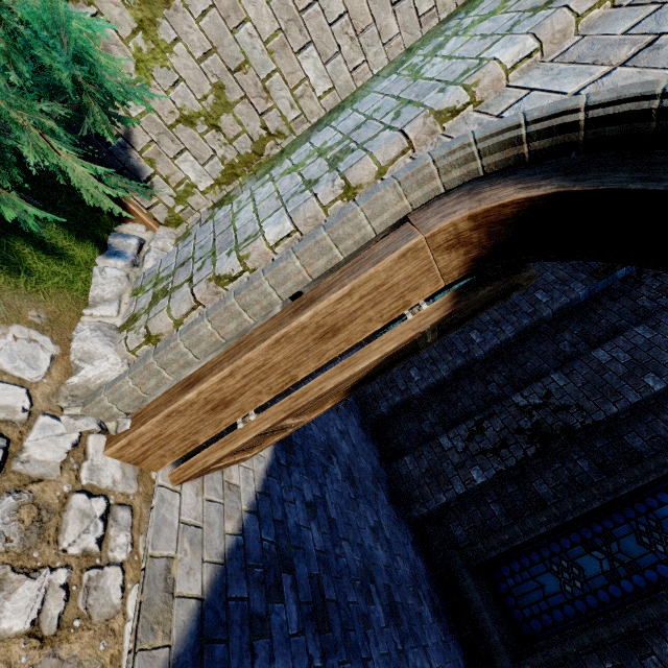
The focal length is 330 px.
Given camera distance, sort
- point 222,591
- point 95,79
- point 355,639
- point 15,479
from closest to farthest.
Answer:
point 15,479 < point 222,591 < point 95,79 < point 355,639

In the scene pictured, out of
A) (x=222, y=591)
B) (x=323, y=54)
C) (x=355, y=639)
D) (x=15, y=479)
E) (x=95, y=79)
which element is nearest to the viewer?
(x=15, y=479)

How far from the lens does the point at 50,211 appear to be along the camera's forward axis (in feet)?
8.57

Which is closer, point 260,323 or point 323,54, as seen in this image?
point 260,323

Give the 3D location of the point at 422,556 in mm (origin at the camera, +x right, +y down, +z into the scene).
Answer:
(1418, 3584, 5371)

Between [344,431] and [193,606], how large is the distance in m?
3.97

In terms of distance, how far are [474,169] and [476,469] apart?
5.46 meters

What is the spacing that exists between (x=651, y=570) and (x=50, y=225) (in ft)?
25.7

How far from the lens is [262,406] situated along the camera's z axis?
7.07ft

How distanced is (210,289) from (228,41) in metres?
2.42

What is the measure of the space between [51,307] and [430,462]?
5.85 meters

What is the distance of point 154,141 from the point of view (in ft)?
10.4

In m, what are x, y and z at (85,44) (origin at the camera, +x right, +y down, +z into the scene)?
(-1.49, -1.74, 2.01)

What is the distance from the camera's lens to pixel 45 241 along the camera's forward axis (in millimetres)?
2389

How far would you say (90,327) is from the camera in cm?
221

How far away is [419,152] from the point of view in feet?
5.82

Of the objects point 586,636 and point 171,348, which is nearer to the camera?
point 171,348

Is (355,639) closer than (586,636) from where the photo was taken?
Yes

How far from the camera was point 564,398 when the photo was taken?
5.54 meters

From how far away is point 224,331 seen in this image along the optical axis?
168 cm

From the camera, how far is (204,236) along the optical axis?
8.16ft

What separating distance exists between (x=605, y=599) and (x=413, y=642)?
3.06 metres

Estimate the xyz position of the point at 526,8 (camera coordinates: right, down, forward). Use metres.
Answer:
(1.05, -1.78, 1.83)
